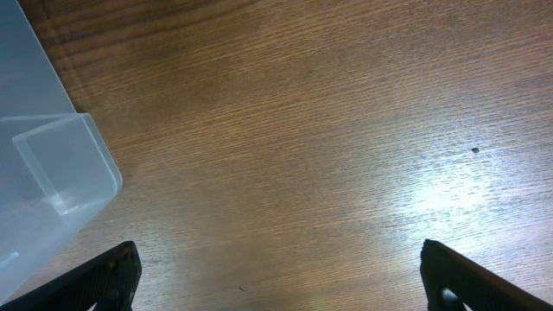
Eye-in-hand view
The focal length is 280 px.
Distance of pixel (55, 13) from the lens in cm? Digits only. 20.6
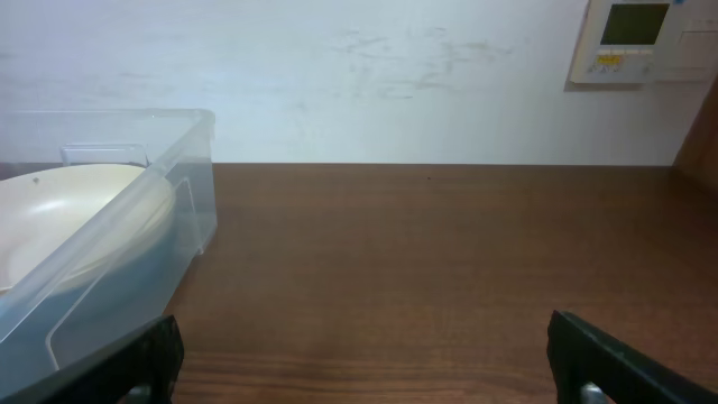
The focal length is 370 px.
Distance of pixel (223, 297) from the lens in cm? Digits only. 34.7
